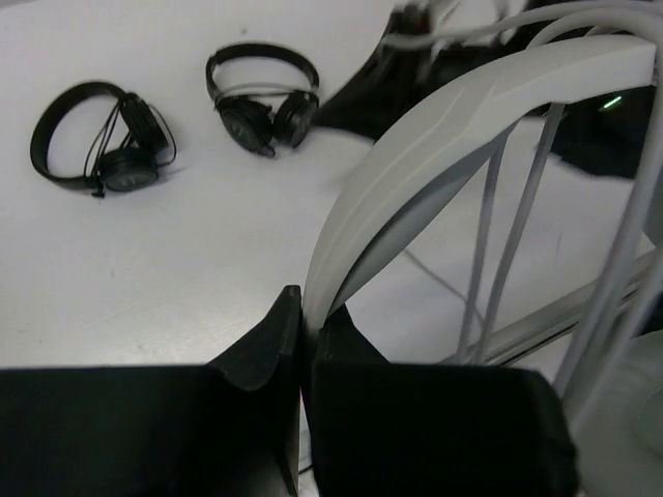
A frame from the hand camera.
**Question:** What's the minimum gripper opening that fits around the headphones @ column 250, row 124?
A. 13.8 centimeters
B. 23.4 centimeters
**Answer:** A.

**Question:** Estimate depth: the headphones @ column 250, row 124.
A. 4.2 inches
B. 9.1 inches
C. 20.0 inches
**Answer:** C.

